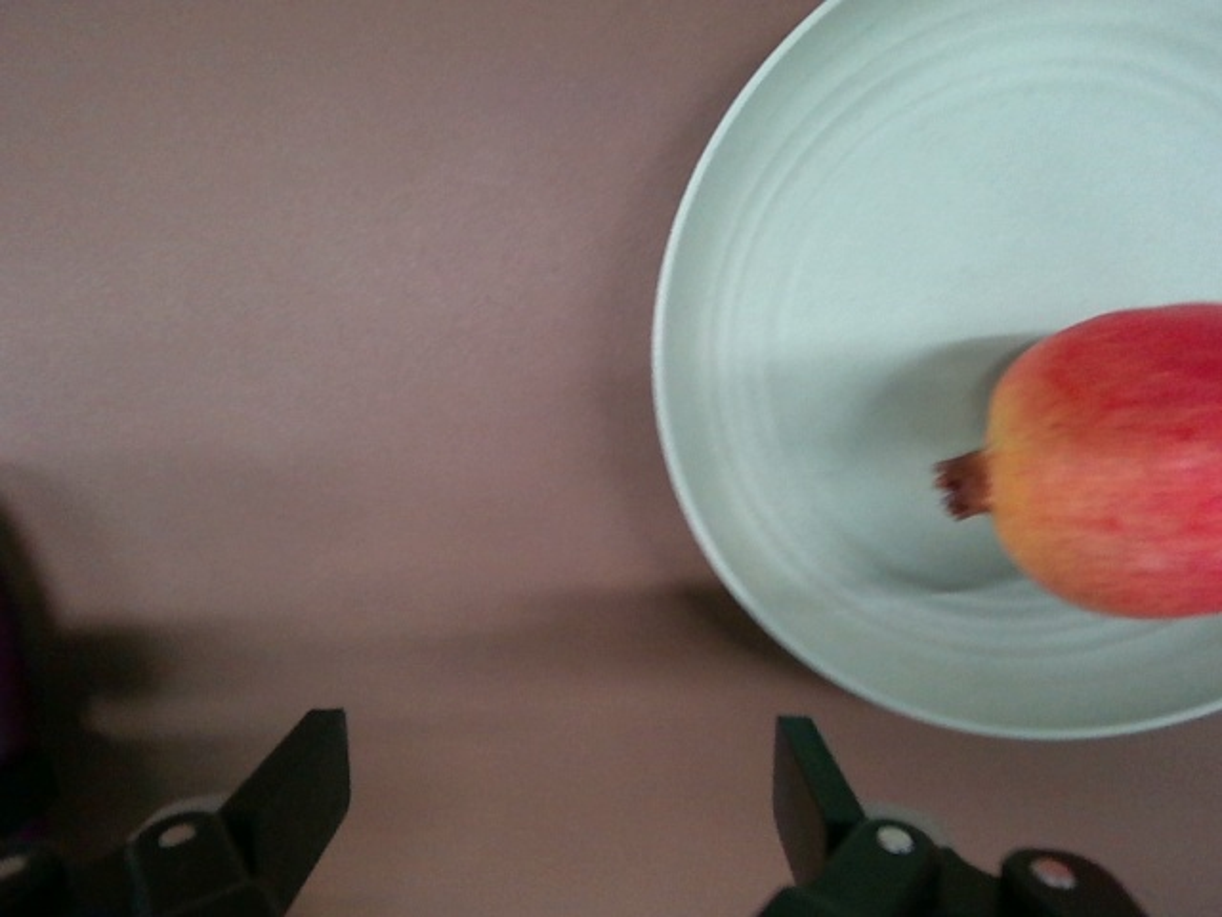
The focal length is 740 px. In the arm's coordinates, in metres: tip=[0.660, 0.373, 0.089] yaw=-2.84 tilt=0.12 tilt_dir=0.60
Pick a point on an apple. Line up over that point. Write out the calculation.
Apple: pixel (1117, 459)
Going straight down, the gripper lands at: (611, 596)
Offset right in the picture ~ 0.123 m
Offset up in the picture ~ 0.057 m
Picture right, in the arm's axes = (cos(yaw), sin(yaw)) = (cos(-2.84), sin(-2.84)) = (-0.955, -0.297)
Picture up, in the arm's axes = (-sin(yaw), cos(yaw)) = (0.297, -0.955)
Move = offset right * picture right + offset up * picture up = 0.123 * (-0.955, -0.297) + 0.057 * (0.297, -0.955) = (-0.101, -0.091) m
Goal = tip + move = (0.660, 0.373) + (-0.101, -0.091) = (0.559, 0.282) m
Distance to move = sqrt((-0.101)**2 + (-0.091)**2) = 0.136 m
Lined up before moving (within 0.02 m)? 0.136 >= 0.02, so no
